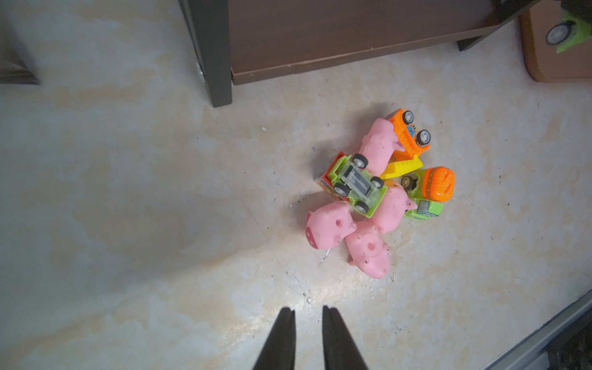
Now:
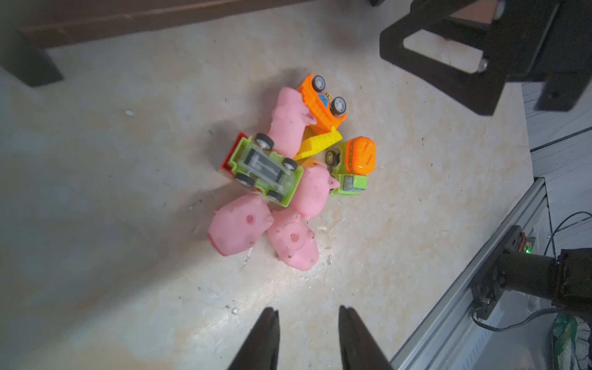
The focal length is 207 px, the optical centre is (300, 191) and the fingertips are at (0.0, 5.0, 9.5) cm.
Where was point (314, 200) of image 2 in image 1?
[391, 217]
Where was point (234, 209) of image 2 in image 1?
[329, 211]
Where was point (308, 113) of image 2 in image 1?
[398, 141]
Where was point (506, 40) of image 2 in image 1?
out of view
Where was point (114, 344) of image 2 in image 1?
[225, 298]
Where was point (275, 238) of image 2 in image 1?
[354, 243]
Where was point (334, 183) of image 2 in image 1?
[412, 205]
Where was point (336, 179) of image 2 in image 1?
[414, 202]
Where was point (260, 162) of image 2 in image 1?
[355, 176]
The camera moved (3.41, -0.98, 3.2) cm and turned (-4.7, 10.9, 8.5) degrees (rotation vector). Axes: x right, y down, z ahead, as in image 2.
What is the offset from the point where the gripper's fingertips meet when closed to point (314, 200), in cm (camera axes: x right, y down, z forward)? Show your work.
Same point in image 1: (391, 217)
Lens distortion: small
Without the rotation = (391, 217) rotated by (4.7, -10.9, -8.5) degrees = (348, 189)
Parallax in x = 348 - 314 = 34 px
Pixels from centre = 348 - 300 = 48 px
Depth = (focal length · move right - pixels from centre · move ahead) / parallax = (207 · 3.41 - 48 · 3.2) / 34 = (705.87 - 153.6) / 34 = 552.27 / 34 = 16.2 cm
Right of the camera = (x - centre x) · depth / focal length = (314 - 300) · 16.2 / 207 = 1.1 cm
Down from the camera = (y - centre y) · depth / focal length = (200 - 191) · 16.2 / 207 = 0.7 cm
From the fingertips = (right, down, depth) - fingertips = (1.1, 0.7, 16.2) - (0.0, 5.0, 9.5) = (1.1, -4.3, 6.7) cm
Between the fingers? no
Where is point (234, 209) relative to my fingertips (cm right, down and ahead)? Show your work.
Same point in image 1: (329, 211)
Lens distortion: small
Without the rotation = (329, 211) rotated by (4.7, -10.9, -8.5) degrees = (291, 192)
Parallax in x = 291 - 234 = 57 px
Pixels from centre = 291 - 300 = -9 px
Depth = (focal length · move right - pixels from centre · move ahead) / parallax = (207 · 3.41 - (-9) · 3.2) / 57 = (705.87 - (-28.8)) / 57 = 734.67 / 57 = 12.9 cm
Right of the camera = (x - centre x) · depth / focal length = (234 - 300) · 12.9 / 207 = -4.1 cm
Down from the camera = (y - centre y) · depth / focal length = (209 - 191) · 12.9 / 207 = 1.1 cm
From the fingertips = (right, down, depth) - fingertips = (-4.1, 1.1, 12.9) - (0.0, 5.0, 9.5) = (-4.1, -3.9, 3.4) cm
Between the fingers? no
